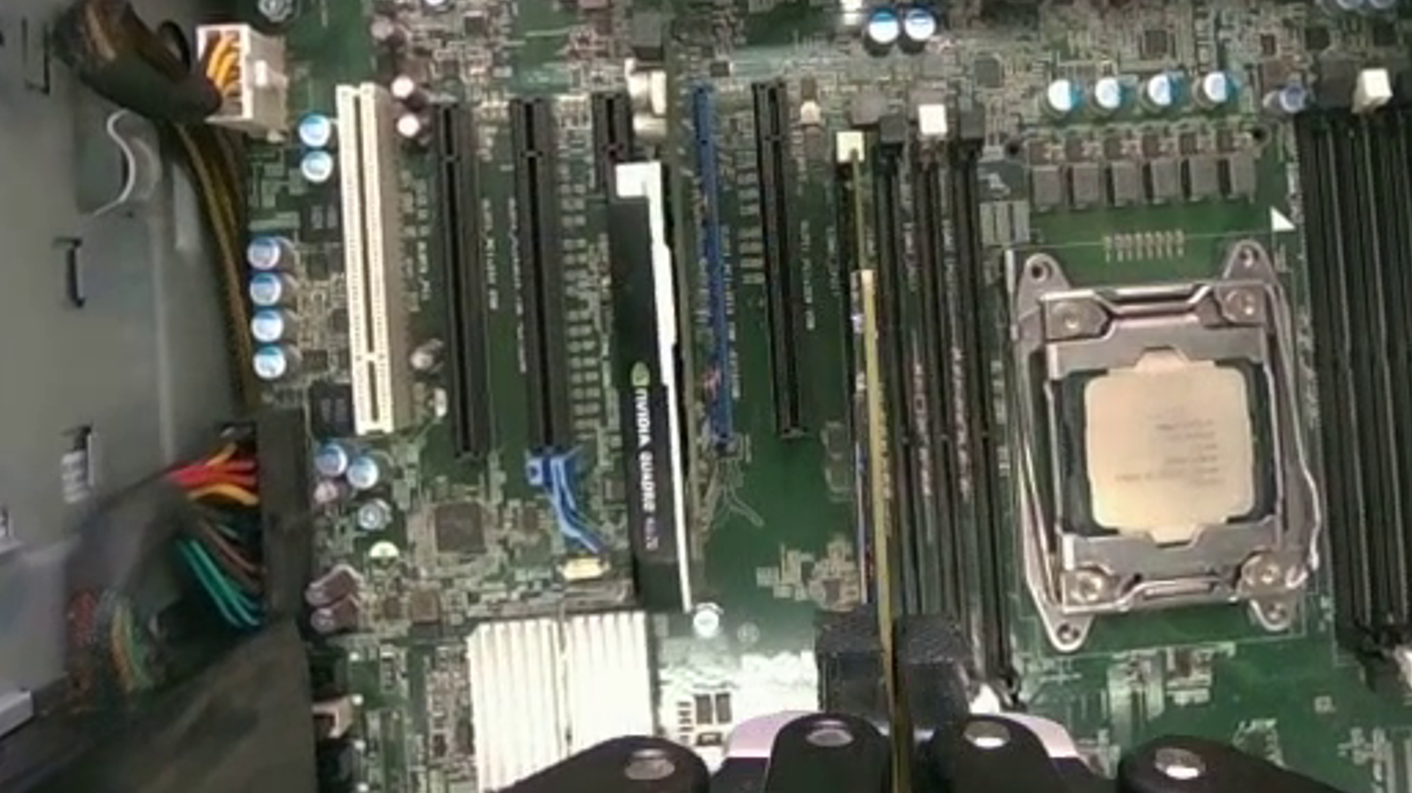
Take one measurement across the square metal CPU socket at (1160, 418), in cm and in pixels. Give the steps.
Actual size: about 8.3 cm
Endpoints: (1148, 284), (1178, 605)
Size in pixels = sqrt((1178 - 1148)^2 + (605 - 284)^2) = 322 px
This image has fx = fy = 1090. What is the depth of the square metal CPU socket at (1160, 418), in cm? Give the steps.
Distance = focal length * actual size / size in pixels = 1090 * 8.3 / 322 = 28.1 cm
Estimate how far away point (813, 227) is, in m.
0.284
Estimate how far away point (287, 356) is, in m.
0.270
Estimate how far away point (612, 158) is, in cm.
27.4
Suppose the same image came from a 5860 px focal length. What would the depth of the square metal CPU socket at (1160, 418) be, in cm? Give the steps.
Distance = focal length * actual size / size in pixels = 5860 * 8.3 / 322 = 151.0 cm
